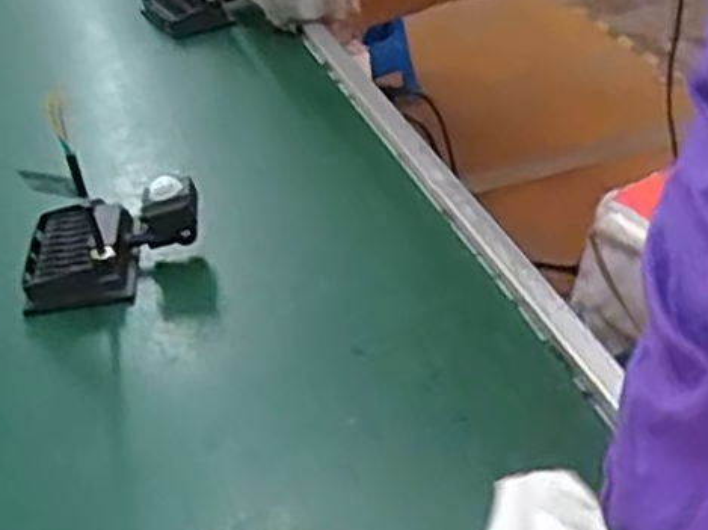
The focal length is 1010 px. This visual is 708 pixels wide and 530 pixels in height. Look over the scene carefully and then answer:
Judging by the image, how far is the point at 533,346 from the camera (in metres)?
0.66

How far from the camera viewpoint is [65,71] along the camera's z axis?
1447 millimetres

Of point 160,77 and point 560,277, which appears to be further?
point 560,277

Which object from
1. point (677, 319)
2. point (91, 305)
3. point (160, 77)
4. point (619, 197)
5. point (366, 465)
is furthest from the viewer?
point (619, 197)

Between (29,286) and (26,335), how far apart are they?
3.5 centimetres

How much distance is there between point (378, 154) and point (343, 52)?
329 mm

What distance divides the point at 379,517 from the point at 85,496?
0.17 meters

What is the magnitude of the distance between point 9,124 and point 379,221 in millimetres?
838

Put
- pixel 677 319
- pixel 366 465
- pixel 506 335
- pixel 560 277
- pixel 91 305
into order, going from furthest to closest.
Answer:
pixel 560 277 > pixel 91 305 > pixel 506 335 > pixel 366 465 > pixel 677 319

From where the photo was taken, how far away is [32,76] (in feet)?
4.63

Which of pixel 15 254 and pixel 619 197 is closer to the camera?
pixel 15 254

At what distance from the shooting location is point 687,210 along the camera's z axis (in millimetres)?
374

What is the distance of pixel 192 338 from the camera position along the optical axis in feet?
2.32

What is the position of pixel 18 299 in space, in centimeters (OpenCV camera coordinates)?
(-23.9, 2.3, 75.6)

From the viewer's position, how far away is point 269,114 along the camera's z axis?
3.173 ft

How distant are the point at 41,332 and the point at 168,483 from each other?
198mm

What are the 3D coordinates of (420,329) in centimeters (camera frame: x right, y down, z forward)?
(4.5, 4.3, 68.5)

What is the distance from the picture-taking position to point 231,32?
1.16m

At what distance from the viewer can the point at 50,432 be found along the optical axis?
2.115ft

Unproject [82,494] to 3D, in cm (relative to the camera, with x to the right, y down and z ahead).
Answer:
(-15.0, 12.7, 59.6)

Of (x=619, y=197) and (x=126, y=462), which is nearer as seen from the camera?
(x=126, y=462)

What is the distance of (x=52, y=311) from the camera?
0.74m

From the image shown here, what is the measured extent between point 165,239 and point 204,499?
0.844 ft
